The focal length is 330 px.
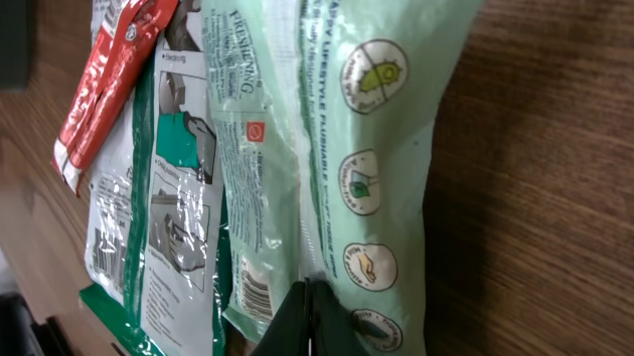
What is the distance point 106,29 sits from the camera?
148 mm

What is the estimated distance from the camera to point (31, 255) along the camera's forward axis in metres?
0.36

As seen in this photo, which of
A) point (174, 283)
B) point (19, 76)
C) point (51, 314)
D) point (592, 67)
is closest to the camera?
point (592, 67)

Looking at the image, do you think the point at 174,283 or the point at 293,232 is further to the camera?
the point at 174,283

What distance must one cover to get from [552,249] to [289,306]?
6.2 centimetres

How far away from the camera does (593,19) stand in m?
0.07

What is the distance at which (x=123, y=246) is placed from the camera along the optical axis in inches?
7.22

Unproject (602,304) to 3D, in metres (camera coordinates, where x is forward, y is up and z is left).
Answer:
(0.071, -0.027, -0.062)

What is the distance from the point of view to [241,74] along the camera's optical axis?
0.10 m

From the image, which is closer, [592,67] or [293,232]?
[592,67]

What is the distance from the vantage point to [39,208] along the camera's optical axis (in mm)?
321

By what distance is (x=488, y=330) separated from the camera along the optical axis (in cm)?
8.5

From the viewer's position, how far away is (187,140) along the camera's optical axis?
0.426ft

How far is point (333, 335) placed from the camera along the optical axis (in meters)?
0.06

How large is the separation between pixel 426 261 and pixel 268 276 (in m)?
0.05

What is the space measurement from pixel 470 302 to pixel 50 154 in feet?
1.12

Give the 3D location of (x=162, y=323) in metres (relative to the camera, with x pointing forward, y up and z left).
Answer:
(0.162, -0.073, 0.078)

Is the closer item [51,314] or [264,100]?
[264,100]

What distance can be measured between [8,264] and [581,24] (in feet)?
2.06

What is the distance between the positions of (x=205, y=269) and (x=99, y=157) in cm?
10.8

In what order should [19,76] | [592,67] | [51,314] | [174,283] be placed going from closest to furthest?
[592,67]
[174,283]
[19,76]
[51,314]

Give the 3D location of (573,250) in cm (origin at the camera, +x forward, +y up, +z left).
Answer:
(7.3, -1.6, -5.7)
